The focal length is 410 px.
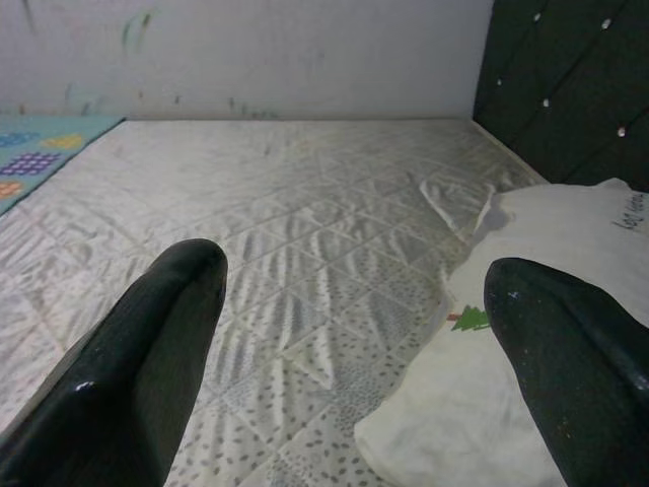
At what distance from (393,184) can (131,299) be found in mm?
956

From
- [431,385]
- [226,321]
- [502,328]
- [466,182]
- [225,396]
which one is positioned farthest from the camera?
[466,182]

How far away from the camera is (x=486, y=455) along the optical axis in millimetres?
344

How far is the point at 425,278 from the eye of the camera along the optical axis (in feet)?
2.263

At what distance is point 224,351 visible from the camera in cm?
54.7

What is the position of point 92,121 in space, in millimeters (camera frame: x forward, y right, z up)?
(1333, -766, 393)

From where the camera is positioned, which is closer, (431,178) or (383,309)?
(383,309)

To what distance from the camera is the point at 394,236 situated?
79.6cm

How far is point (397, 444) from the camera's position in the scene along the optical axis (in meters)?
0.393

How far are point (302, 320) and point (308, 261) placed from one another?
0.147 m

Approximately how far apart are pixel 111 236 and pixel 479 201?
0.771 metres

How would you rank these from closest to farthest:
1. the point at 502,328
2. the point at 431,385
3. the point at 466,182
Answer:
the point at 502,328, the point at 431,385, the point at 466,182

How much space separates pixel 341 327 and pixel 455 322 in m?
0.189

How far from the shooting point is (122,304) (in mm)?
71

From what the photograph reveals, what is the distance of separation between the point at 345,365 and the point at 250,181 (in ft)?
1.949

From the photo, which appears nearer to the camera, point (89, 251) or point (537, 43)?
point (89, 251)

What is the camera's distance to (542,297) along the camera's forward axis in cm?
8.0

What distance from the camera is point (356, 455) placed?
433 millimetres

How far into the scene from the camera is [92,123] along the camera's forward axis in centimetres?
131.4

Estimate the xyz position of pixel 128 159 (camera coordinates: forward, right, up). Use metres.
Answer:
(1.094, -0.534, 0.220)

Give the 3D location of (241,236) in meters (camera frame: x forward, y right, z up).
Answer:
(0.782, -0.165, 0.011)

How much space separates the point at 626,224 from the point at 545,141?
579 millimetres

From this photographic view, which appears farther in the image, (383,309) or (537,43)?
(537,43)
